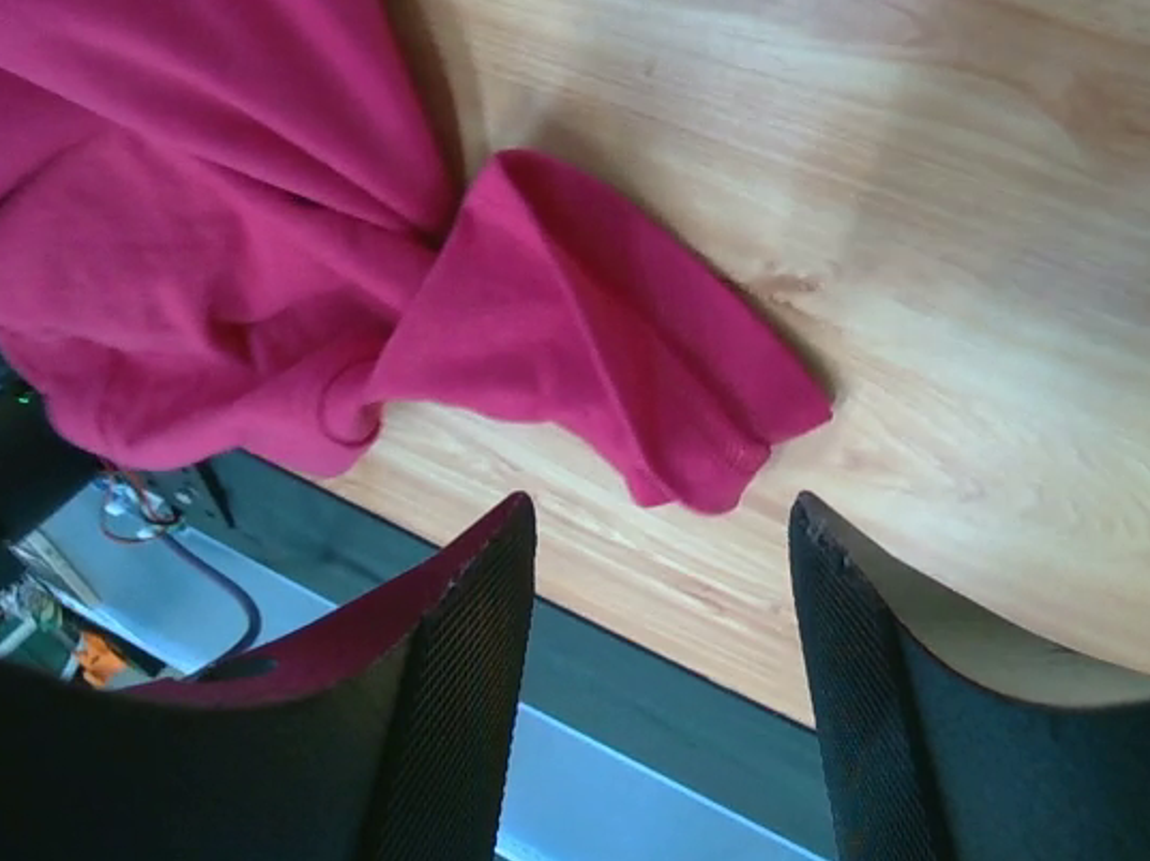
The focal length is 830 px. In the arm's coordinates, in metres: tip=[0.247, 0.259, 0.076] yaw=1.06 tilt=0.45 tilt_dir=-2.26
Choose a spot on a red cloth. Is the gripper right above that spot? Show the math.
Red cloth: pixel (223, 193)
Going straight down, the gripper lands at: (771, 333)
Gap right in the picture ≈ -0.125 m
Gap up in the picture ≈ 0.019 m
Picture right, in the arm's axes = (cos(yaw), sin(yaw)) = (cos(1.06), sin(1.06)) = (0.489, 0.872)
Picture up, in the arm's axes = (-sin(yaw), cos(yaw)) = (-0.872, 0.489)
Move = gap right · picture right + gap up · picture up = -0.125 · (0.489, 0.872) + 0.019 · (-0.872, 0.489) = (-0.078, -0.100) m
New position = tip + move = (0.247, 0.259) + (-0.078, -0.100) = (0.169, 0.159) m
Distance to move = √((-0.078)² + (-0.100)²) = 0.127 m
Lined up (within 0.02 m)? 0.127 ≥ 0.02, so no
